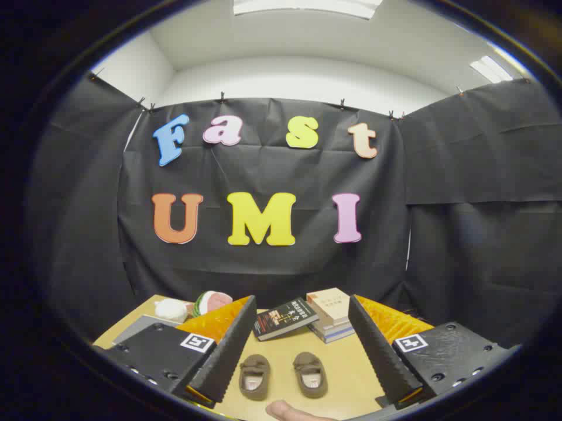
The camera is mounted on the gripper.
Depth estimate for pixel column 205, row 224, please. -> 0.968 m
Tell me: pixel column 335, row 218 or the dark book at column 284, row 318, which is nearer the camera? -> the dark book at column 284, row 318
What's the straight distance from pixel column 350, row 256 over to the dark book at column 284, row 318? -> 0.568 m
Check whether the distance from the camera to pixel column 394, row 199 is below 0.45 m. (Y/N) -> N
